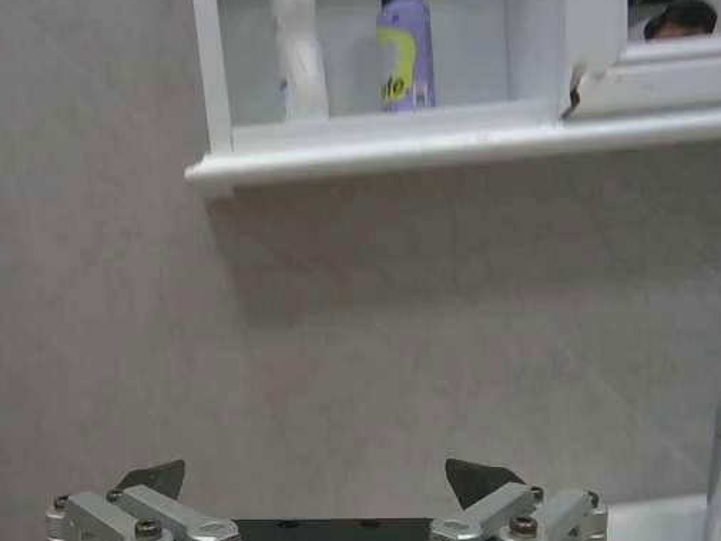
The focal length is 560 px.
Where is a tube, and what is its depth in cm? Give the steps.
Location: (299, 57)
Opposite edges: (280, 57), (321, 52)
Size in the image = √((321 - 280)² + (57 - 52)²) = 41 px
Physical size ≈ 3.3 cm
Distance from the camera = focal length · physical size / size in the image = 560 · 3.3 / 41 = 45.1 cm
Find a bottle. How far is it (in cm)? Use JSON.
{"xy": [406, 51], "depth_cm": 44.9}
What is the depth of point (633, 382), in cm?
57.5
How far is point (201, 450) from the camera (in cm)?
56.4
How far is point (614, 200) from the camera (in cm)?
54.2
